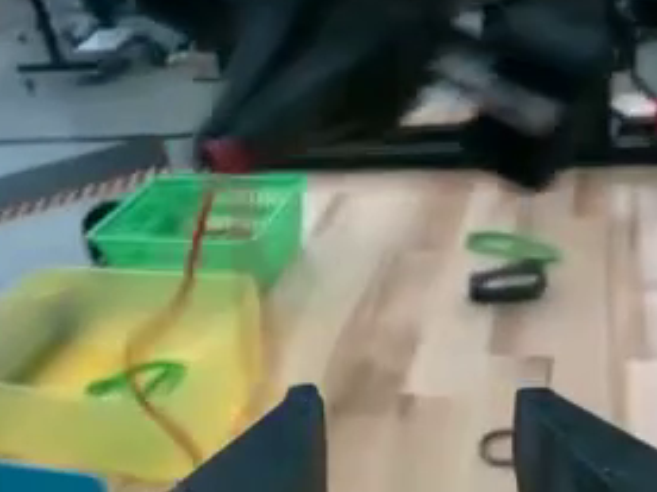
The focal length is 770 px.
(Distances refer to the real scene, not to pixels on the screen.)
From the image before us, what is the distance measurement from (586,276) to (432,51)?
12.90 inches

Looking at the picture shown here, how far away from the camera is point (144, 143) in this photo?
350.0cm

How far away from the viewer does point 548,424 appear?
0.090 m

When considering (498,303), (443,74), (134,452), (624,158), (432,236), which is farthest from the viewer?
(624,158)

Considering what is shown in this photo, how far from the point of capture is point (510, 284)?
1.742ft

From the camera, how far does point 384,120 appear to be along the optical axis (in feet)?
0.920

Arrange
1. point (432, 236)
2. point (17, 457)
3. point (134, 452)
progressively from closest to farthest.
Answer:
point (134, 452)
point (17, 457)
point (432, 236)

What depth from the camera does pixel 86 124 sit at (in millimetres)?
3875

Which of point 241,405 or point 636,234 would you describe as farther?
point 636,234

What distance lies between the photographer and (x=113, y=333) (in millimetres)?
564

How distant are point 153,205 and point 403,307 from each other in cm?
25.9

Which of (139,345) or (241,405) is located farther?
(139,345)

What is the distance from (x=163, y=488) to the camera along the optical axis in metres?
0.436

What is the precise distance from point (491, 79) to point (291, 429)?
0.654 feet

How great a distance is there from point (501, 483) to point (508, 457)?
0.71 inches

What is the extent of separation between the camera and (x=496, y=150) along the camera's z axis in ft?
0.925

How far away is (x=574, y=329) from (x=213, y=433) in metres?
0.240

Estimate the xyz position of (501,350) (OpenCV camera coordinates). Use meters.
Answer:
(0.111, 0.068, 0.490)

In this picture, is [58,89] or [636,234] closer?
[636,234]

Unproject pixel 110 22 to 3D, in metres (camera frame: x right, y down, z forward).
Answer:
(-1.378, -1.414, 5.004)

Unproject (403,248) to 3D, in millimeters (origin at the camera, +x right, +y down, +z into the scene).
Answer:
(61, 3, 626)

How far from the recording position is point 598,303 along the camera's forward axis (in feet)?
1.689

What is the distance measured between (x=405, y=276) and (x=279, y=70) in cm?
35.0
